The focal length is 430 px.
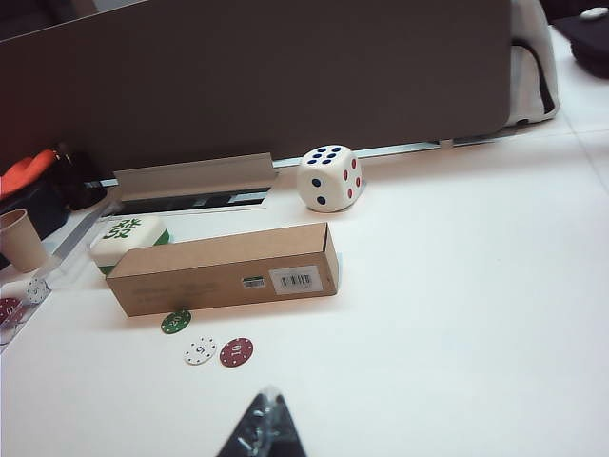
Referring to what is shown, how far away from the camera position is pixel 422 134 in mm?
761

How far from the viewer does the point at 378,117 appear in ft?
2.487

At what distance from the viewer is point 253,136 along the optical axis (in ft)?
2.738

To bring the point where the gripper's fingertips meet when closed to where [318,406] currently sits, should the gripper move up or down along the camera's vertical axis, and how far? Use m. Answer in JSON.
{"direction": "down", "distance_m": 0.132}

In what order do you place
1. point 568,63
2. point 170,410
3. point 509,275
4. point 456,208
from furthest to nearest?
point 568,63
point 456,208
point 509,275
point 170,410

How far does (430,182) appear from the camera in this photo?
69.2cm

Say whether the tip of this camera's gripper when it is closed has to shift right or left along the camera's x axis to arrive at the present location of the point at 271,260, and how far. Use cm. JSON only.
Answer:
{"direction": "left", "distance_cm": 3.6}

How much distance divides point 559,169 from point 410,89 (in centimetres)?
25.7

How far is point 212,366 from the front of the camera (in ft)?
1.585

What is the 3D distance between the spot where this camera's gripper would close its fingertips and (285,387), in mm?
362

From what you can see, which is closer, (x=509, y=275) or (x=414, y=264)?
(x=509, y=275)

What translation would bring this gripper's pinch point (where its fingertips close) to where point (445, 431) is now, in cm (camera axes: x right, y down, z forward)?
(12.2, 13.3, 26.6)

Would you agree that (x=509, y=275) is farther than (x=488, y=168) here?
No

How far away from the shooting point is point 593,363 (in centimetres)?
37.9

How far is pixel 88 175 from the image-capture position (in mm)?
950

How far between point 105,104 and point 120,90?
5.2cm

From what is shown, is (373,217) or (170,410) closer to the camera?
(170,410)

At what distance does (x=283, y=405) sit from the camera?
1.379 feet

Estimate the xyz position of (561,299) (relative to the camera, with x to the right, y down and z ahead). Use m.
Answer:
(0.257, 0.074, 0.444)

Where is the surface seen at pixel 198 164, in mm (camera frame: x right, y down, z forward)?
(-222, -125, 861)

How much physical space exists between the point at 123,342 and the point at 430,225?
1.421ft

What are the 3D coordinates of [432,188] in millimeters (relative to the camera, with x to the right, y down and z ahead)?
(191, -61, 677)

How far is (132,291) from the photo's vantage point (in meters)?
0.565

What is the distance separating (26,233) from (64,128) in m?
0.280

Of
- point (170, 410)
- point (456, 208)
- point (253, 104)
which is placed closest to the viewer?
point (170, 410)

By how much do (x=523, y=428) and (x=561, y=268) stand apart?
20.3 cm

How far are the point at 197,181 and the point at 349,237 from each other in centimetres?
40.2
